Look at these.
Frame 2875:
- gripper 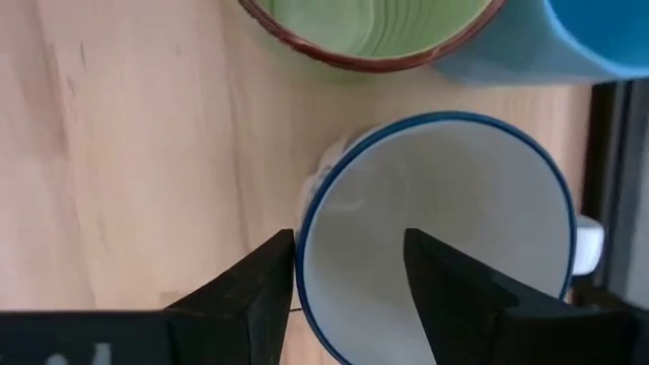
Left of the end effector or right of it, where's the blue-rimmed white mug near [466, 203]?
right
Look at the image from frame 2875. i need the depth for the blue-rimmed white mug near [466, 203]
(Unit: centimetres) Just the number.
13.0
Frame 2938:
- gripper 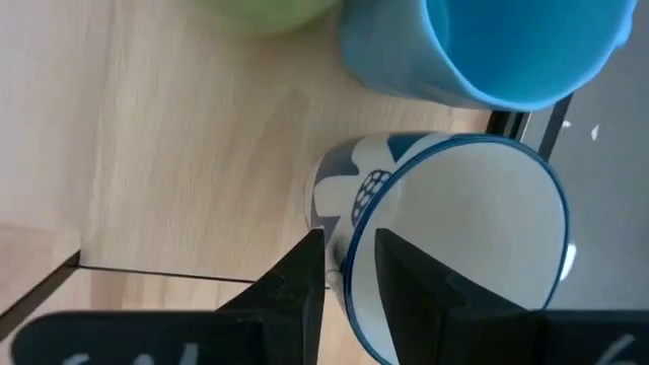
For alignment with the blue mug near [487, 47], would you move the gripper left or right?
right
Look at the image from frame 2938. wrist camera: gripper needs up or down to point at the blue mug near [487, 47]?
up
